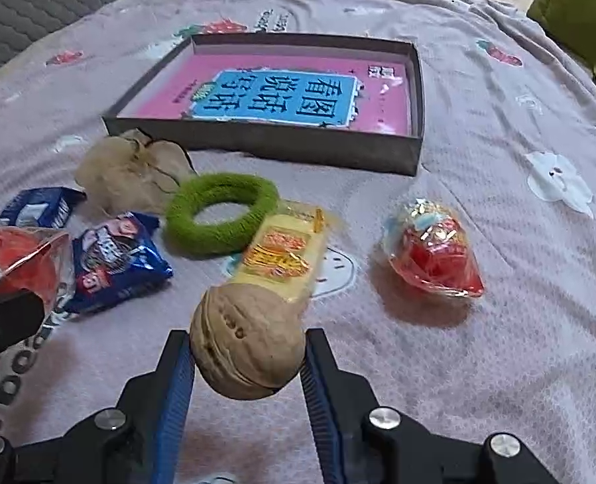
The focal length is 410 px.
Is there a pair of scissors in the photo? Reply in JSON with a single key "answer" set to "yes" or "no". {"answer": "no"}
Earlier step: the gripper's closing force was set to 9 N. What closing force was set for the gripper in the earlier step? 9 N
Quick one: the point at column 455, row 401 or the walnut at column 246, row 344, which is farther out from the camera? the point at column 455, row 401
Could you tell me how far apart the point at column 196, row 355 and the point at column 337, row 404 really are in centimeters? 4.6 cm
From the camera's point of view, is the point at column 196, row 355 more than 5 cm away? (yes/no) yes
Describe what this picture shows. A gripper holds a walnut above a pale patterned cloth scattered with wrapped snacks, hair ties and a shallow dark-edged box with a pink and blue face.
Find the distance between the walnut at column 246, row 344 and the point at column 379, row 36. Report lengths in centimeters. 56.7 cm
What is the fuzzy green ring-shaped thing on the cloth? It looks like a fuzzy green hair tie.
